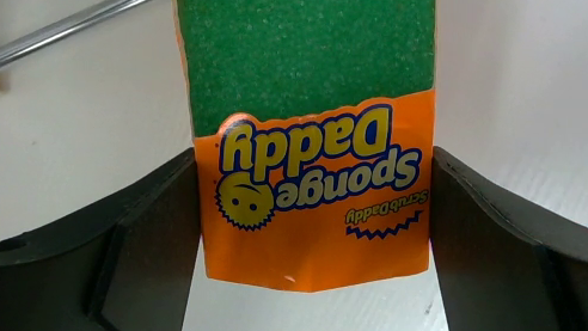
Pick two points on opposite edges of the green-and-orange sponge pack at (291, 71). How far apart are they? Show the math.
Physical size ~ 6.7 cm
Endpoints: (185, 76), (434, 66)
Apparent size = sqrt((434 - 185)**2 + (76 - 66)**2) = 249 px
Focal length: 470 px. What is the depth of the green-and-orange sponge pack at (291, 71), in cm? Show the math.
Depth = focal length * physical size / apparent size = 470 * 6.7 / 249 = 12.6 cm
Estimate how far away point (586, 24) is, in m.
0.211
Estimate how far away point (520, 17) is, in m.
0.214
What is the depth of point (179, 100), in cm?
23.2
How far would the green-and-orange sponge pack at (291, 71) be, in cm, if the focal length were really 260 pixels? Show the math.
Depth = focal length * physical size / apparent size = 260 * 6.7 / 249 = 7.0 cm
